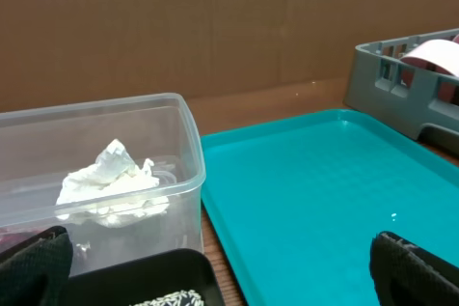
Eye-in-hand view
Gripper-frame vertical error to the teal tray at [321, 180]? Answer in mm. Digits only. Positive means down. 147
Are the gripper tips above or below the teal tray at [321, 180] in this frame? below
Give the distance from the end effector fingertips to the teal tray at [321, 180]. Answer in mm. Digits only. 313
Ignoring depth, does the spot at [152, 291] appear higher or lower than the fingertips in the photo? lower
